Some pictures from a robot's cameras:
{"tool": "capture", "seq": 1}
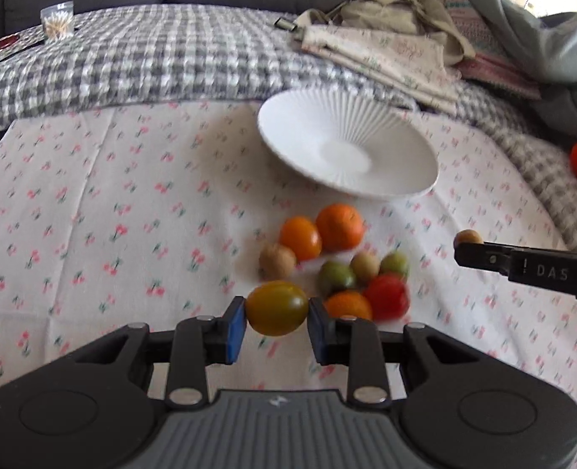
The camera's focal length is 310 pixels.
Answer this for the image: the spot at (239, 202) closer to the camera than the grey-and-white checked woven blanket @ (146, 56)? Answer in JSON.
{"result": true}

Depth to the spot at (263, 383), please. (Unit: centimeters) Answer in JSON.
{"result_cm": 19.3}

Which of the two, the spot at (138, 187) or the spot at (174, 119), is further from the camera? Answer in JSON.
{"result": "spot at (174, 119)"}

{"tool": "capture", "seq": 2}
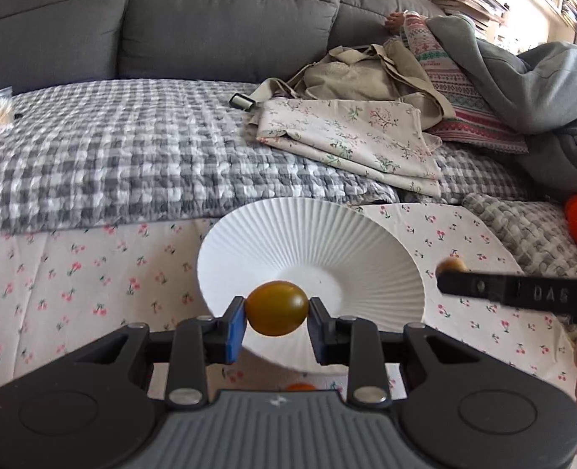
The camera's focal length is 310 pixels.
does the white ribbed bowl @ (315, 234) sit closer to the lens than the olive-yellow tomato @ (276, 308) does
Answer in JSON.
{"result": false}

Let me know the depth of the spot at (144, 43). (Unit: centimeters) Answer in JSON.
{"result_cm": 63.3}

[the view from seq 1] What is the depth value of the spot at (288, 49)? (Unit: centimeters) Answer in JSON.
{"result_cm": 45.3}

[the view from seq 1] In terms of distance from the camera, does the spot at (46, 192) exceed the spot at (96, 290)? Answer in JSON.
{"result": true}

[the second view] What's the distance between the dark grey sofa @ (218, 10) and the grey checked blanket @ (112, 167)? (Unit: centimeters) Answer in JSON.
{"result_cm": 58.0}

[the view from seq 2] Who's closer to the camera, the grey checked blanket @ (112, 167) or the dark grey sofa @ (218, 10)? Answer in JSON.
{"result": "grey checked blanket"}

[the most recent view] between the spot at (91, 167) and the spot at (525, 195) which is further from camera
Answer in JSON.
{"result": "spot at (525, 195)"}

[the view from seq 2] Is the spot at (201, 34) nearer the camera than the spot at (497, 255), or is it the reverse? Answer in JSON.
{"result": "spot at (497, 255)"}

